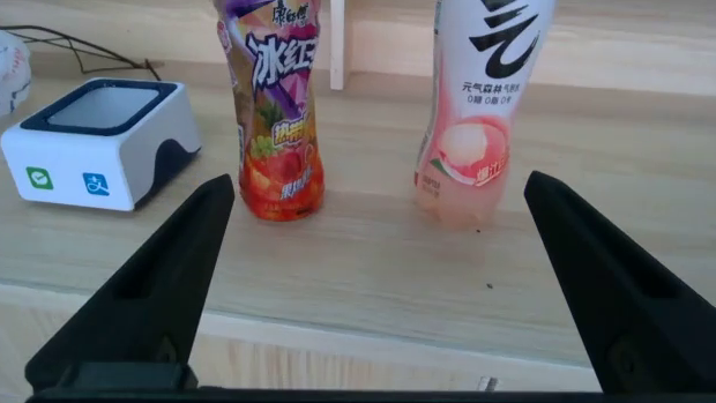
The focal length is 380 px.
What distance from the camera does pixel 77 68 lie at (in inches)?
23.32

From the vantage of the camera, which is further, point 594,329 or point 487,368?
point 487,368

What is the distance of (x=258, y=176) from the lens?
0.255m

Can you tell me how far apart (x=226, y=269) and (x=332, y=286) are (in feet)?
0.233

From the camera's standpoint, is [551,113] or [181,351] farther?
[551,113]

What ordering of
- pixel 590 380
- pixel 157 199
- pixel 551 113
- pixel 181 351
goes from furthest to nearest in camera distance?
pixel 551 113
pixel 157 199
pixel 590 380
pixel 181 351

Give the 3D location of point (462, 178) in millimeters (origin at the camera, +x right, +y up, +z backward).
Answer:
(71, 15, -255)

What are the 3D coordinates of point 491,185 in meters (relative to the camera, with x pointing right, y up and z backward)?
(0.092, 0.011, -0.259)

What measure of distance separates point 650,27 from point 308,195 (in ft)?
1.676

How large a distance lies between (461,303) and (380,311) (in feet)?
0.164

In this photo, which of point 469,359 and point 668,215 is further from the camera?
point 668,215

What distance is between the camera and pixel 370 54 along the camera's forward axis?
0.578 meters

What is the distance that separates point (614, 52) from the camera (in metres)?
0.503

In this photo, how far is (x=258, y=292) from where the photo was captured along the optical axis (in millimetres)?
232

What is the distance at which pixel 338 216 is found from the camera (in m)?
0.291

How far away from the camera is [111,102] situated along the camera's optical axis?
0.989 ft

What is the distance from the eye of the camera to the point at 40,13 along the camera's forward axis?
0.646 m

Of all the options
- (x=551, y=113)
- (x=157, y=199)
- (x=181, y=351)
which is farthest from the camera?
(x=551, y=113)

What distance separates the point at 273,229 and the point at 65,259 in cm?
13.9

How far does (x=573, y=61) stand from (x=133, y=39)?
0.707 metres

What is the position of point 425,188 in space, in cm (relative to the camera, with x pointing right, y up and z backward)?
(4.9, 0.9, -27.5)

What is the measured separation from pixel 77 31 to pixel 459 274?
0.776 meters

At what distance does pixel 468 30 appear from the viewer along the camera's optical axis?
20.7 cm
